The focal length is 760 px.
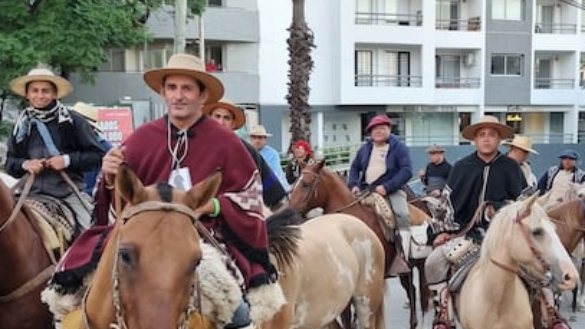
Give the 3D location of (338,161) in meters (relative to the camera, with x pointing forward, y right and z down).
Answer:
(31.16, 1.90, -0.10)

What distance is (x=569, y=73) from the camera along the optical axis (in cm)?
4225

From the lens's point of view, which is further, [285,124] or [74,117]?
[285,124]

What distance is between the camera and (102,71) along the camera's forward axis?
111ft

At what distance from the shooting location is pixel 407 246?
33.0ft

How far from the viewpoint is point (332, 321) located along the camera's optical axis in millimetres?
6697

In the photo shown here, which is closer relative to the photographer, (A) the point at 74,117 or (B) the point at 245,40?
(A) the point at 74,117

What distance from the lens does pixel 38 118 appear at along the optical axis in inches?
266

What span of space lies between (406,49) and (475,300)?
33456 mm

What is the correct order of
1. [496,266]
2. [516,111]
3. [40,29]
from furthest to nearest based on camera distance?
[516,111] > [40,29] > [496,266]

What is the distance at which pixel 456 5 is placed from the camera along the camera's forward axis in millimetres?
41086

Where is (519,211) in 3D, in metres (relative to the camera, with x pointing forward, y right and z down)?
(6.42, 1.95, 0.41)

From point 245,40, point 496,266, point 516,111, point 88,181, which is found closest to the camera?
point 496,266

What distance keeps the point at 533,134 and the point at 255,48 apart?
56.8ft

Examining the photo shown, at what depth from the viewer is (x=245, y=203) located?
4230 mm

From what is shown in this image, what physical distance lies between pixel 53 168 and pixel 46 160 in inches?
6.1

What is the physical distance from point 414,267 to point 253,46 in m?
24.8

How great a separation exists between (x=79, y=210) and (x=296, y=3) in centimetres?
1194

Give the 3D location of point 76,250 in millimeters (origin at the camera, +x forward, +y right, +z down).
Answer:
(3897, -1100, 443)

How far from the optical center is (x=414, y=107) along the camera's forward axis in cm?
3891

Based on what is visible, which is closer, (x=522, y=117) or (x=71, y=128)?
(x=71, y=128)

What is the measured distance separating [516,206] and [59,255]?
3845 mm

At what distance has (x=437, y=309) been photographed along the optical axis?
766 cm
